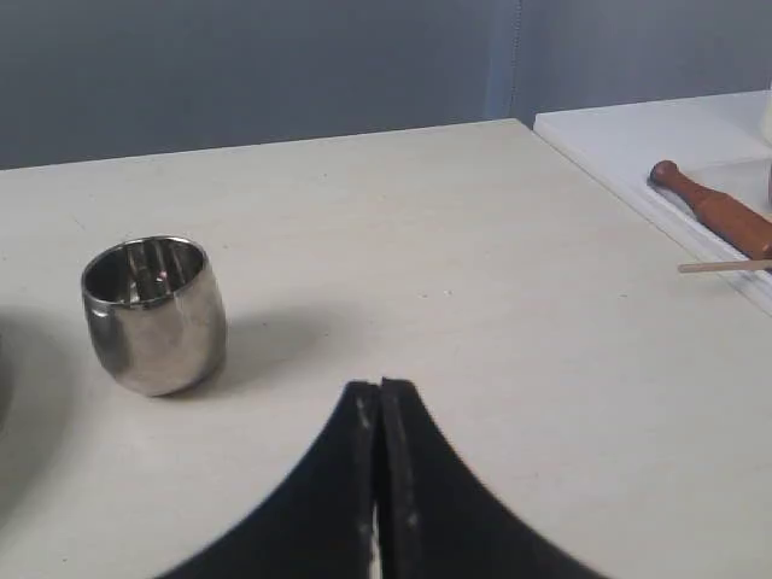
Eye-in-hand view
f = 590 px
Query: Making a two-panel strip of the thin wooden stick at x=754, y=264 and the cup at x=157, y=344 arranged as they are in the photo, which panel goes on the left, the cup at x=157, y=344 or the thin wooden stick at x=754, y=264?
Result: the cup
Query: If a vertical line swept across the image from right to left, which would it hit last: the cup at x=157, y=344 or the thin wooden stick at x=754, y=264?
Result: the cup
